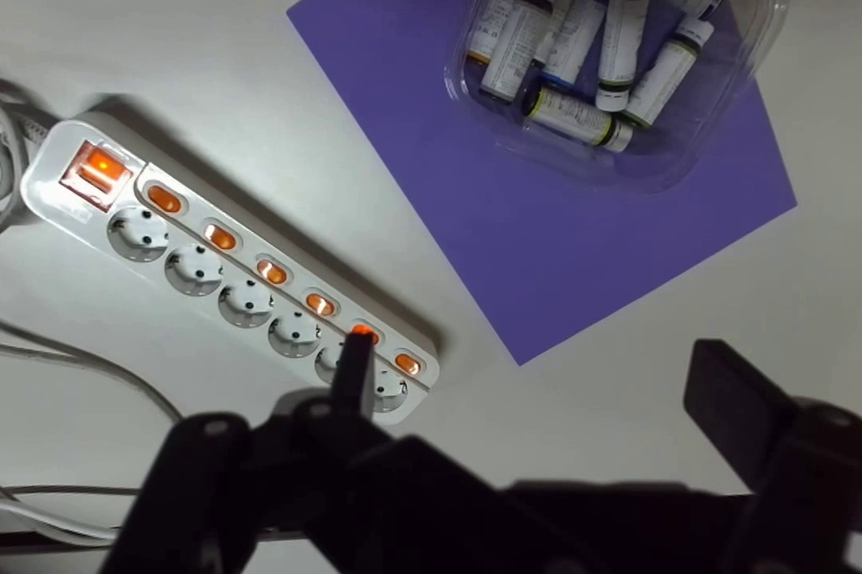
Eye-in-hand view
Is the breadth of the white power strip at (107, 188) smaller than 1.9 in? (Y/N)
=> N
